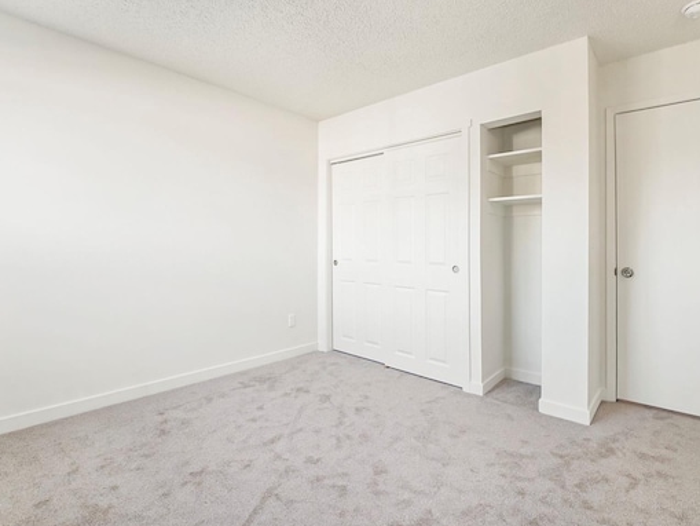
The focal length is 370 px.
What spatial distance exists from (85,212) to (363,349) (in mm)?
2631

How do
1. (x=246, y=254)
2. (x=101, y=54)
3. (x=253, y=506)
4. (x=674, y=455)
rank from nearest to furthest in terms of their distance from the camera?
(x=253, y=506)
(x=674, y=455)
(x=101, y=54)
(x=246, y=254)

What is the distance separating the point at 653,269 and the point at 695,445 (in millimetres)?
1134

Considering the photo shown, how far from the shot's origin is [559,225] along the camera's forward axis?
8.29 feet

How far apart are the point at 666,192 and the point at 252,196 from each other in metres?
3.28

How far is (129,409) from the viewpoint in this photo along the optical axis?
2644mm

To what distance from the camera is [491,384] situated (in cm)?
304

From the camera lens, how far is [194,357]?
10.4ft

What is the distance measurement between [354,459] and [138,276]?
6.78 feet

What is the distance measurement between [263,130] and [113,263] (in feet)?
5.86

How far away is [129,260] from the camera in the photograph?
279cm

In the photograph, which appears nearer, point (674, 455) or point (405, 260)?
point (674, 455)

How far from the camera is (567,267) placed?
2505 mm

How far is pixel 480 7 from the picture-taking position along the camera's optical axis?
212 cm

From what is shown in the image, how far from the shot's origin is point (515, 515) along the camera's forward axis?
160cm

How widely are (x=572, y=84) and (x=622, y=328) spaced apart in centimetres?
180

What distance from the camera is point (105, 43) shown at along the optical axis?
2563mm

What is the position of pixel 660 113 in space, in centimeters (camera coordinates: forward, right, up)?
(258, 219, 105)

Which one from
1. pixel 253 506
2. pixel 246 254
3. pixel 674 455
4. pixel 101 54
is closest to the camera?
pixel 253 506

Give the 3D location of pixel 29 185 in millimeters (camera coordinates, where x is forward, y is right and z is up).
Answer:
(2356, -2036, 496)

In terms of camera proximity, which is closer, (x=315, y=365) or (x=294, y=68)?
(x=294, y=68)

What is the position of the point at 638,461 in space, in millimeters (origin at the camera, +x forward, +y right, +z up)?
(1989, 1543, -1060)

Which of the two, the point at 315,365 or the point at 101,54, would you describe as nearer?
the point at 101,54
